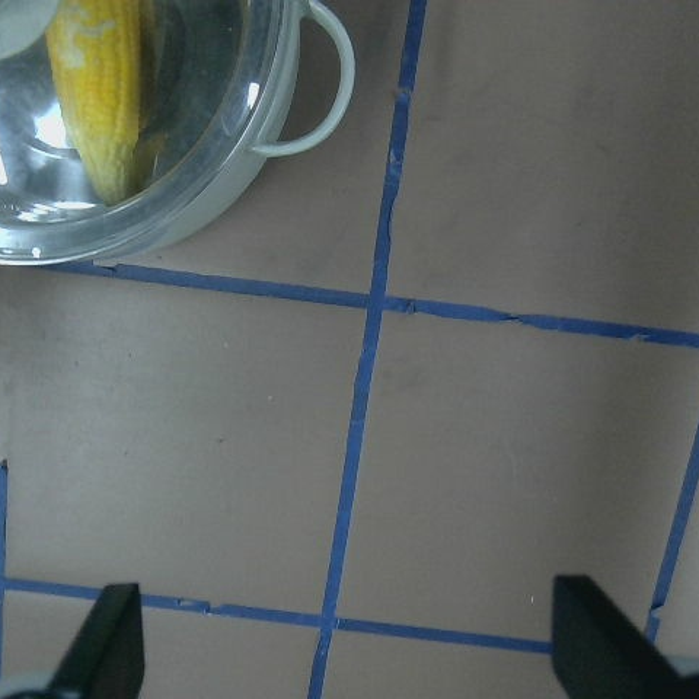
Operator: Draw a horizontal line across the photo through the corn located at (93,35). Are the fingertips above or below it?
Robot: below
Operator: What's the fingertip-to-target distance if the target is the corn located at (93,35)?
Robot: 29.3 cm
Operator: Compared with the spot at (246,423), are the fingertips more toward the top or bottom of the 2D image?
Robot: bottom
